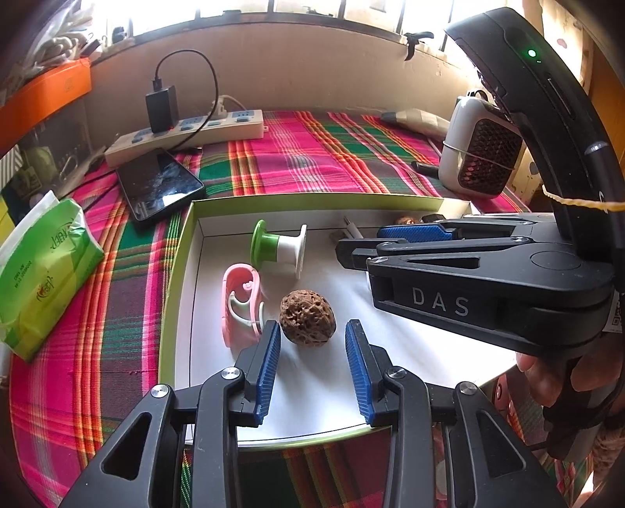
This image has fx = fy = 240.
more remote of the wrinkled brown walnut seen at (308, 317) and the surface at (204, 219)	the surface at (204, 219)
the surface at (142, 208) minus the white green-rimmed box seen at (184, 250) depth	51mm
Euclidean the surface at (142, 208)–the wrinkled brown walnut seen at (308, 317)	186mm
real distance the white green-rimmed box seen at (184, 250) to the surface at (354, 296)	110mm
sensor-to-surface at (247, 285) distance	132mm
the surface at (354, 296)-the surface at (332, 413) closer to camera	the surface at (332, 413)
